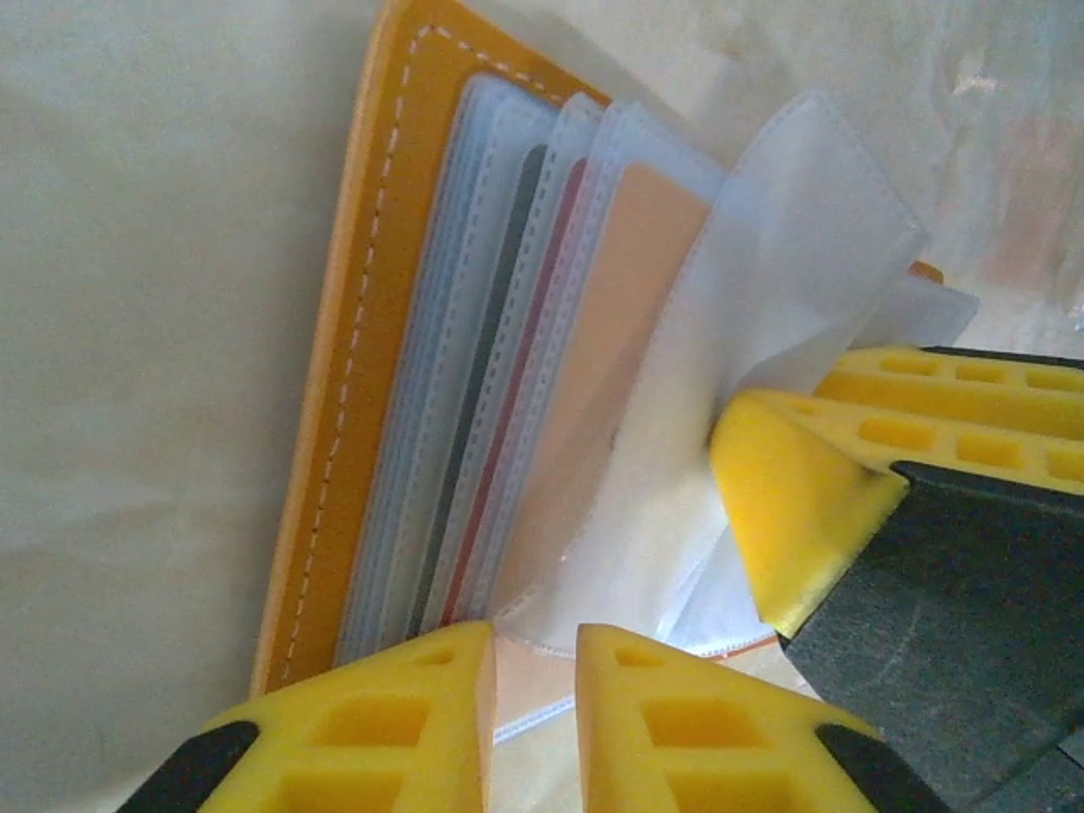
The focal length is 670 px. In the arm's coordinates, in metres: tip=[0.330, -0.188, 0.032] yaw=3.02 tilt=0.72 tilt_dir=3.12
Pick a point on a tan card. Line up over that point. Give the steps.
Tan card: pixel (602, 356)
Going straight down, the gripper lands at: (486, 614)
Offset right in the image ≈ 0.022 m
Offset up in the image ≈ 0.038 m
Image right, in the arm's axes = (cos(yaw), sin(yaw)) = (cos(3.02), sin(3.02)) = (-0.993, 0.121)
Image up, in the arm's axes = (-sin(yaw), cos(yaw)) = (-0.121, -0.993)
Move = offset right · image right + offset up · image up = 0.022 · (-0.993, 0.121) + 0.038 · (-0.121, -0.993) = (-0.026, -0.035) m
Target = tip + move = (0.330, -0.188) + (-0.026, -0.035) = (0.304, -0.223) m
Length of the move = √((-0.026)² + (-0.035)²) = 0.044 m
Lined up to begin with (within 0.02 m)? 0.044 ≥ 0.02, so no
